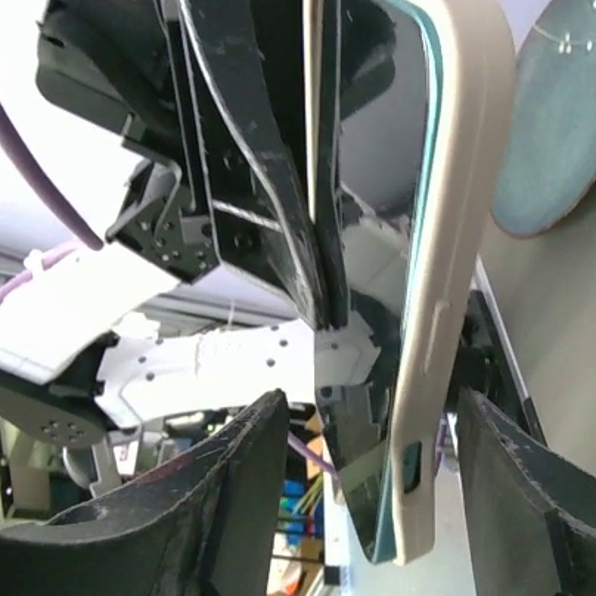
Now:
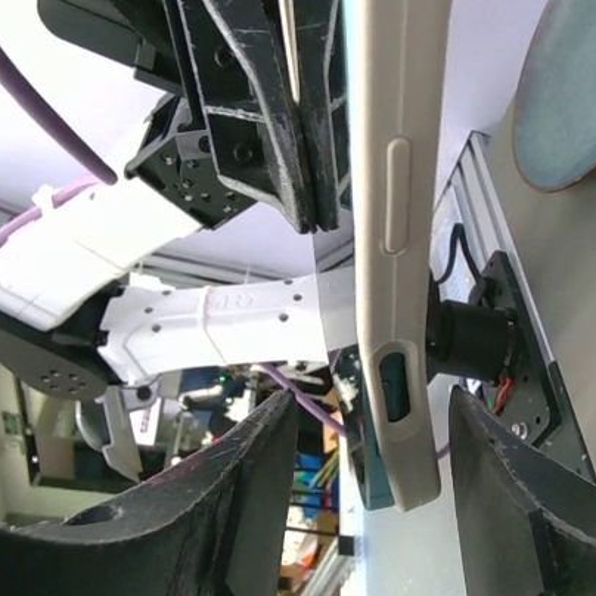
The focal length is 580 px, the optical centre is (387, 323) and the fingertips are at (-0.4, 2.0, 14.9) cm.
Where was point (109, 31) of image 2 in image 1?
[102, 104]
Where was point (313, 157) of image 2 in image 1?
[328, 268]
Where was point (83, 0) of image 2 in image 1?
[84, 78]
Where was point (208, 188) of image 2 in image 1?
[179, 246]
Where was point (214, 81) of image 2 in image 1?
[221, 180]
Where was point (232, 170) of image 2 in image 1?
[232, 256]
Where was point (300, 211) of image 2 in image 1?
[317, 314]
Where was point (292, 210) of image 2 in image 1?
[309, 311]
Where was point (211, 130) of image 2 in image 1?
[215, 221]
